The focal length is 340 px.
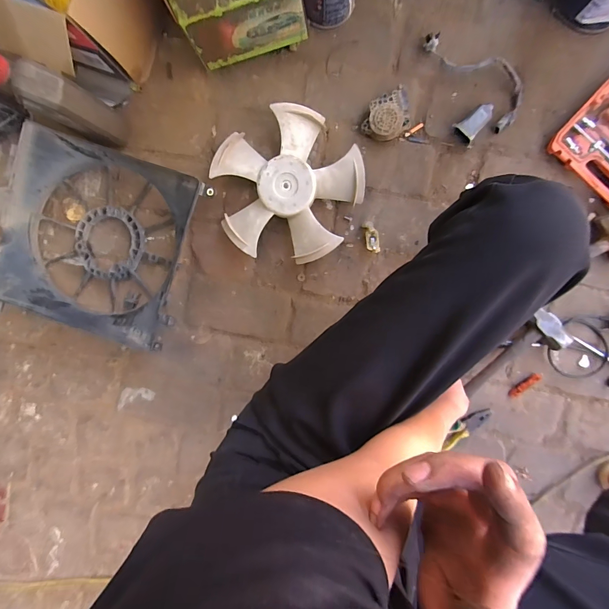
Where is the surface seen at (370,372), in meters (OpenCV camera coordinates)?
(0.066, 0.069, 0.344)

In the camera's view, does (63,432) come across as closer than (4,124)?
No

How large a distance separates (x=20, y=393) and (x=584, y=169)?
1339 millimetres

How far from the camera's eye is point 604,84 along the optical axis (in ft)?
2.17

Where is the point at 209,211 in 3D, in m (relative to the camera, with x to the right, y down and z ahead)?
(-0.209, -0.205, 0.752)

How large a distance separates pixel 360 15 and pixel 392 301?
0.67 m

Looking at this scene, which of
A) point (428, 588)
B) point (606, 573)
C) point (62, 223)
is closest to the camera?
point (428, 588)

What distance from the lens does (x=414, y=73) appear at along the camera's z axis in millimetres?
696

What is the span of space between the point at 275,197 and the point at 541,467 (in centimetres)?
82.1

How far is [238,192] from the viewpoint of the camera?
2.423 feet

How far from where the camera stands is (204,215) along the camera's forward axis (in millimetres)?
757

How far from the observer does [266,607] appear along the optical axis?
0.397 feet

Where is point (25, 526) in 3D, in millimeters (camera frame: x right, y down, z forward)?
(-713, 569, 872)

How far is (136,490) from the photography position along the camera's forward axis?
0.85m

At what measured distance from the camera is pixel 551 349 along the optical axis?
0.71 metres

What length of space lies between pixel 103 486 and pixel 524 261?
101.0 cm

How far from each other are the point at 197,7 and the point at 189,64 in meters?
0.18

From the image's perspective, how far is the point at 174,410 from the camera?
0.81 m

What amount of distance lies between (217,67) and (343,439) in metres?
0.73

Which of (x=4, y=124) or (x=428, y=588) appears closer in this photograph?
(x=428, y=588)

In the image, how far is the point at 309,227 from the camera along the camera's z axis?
27.23 inches

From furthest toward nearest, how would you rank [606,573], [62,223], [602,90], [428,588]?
1. [62,223]
2. [602,90]
3. [606,573]
4. [428,588]

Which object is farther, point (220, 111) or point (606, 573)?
point (220, 111)
